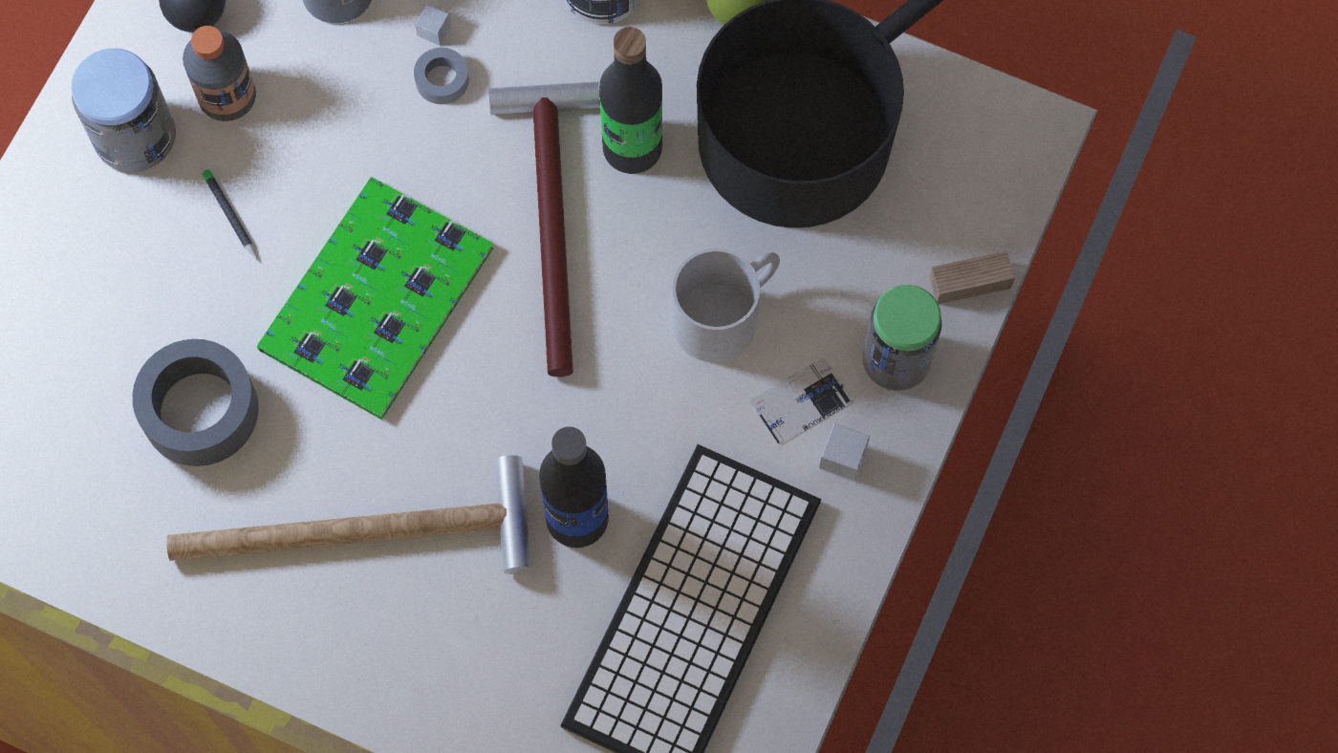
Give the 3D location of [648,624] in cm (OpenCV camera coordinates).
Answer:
(-1.9, 23.1, 236.9)

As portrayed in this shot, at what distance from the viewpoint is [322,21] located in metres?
2.60

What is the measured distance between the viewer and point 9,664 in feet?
7.09

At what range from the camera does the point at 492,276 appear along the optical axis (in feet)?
8.21

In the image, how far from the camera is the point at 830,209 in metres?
2.49

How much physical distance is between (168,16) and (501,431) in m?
0.55

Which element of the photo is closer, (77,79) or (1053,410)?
(77,79)

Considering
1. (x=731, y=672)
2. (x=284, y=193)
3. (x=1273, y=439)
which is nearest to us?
(x=731, y=672)

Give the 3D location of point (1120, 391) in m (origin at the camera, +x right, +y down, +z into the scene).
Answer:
(0.553, 0.018, 3.111)

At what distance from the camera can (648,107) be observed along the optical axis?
2409mm

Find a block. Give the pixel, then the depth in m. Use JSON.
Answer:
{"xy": [844, 452], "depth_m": 2.405}

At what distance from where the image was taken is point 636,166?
2.52m

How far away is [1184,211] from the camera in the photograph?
3.19 meters

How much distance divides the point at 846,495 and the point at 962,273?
24.8cm

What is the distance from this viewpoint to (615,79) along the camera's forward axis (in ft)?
7.82

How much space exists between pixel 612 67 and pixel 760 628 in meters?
0.54

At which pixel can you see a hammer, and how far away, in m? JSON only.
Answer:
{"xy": [550, 200], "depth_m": 2.502}

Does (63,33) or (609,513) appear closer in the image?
(609,513)

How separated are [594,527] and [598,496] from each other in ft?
0.28
